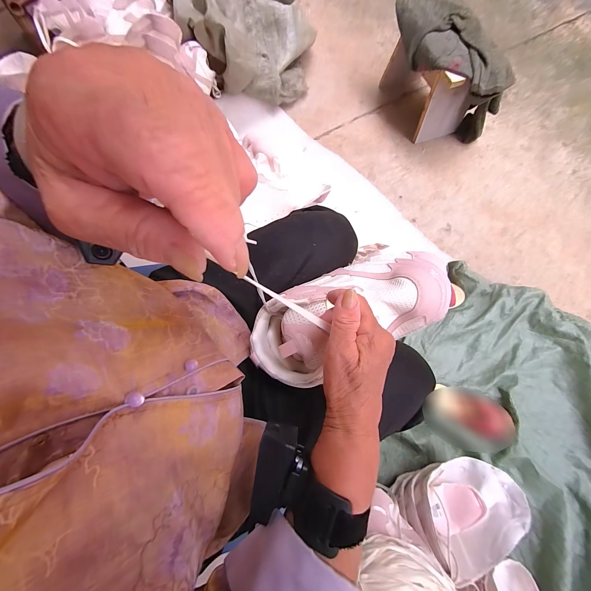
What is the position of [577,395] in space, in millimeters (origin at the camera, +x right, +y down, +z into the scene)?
(771, 272, 692)

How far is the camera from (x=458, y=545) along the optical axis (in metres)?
0.518

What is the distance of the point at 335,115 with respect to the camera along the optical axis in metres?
0.950

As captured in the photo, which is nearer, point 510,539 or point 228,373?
point 228,373

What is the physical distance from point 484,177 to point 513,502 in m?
0.934

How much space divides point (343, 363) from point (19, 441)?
0.200 metres

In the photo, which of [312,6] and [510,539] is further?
[312,6]

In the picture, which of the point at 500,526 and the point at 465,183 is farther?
the point at 465,183

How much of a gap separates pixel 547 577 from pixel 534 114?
1413 millimetres

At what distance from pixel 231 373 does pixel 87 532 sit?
12.4cm

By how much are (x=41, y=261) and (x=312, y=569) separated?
0.271 m

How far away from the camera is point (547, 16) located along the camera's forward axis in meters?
1.075

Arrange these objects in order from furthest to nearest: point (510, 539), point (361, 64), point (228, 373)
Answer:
point (361, 64) → point (510, 539) → point (228, 373)

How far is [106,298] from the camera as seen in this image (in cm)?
20.9

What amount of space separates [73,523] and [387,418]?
11.75 inches

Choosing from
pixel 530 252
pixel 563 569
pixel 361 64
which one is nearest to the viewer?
pixel 563 569

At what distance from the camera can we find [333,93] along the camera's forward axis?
977mm

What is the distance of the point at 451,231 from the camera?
83.7 cm

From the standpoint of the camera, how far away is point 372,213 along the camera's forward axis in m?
0.840

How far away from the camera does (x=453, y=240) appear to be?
2.724 ft

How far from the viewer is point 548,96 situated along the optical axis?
0.968m

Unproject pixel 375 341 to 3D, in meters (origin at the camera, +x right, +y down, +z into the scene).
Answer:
(0.063, 0.036, 0.199)

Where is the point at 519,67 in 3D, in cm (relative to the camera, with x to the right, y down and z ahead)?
(89.7, -91.2, 101.2)
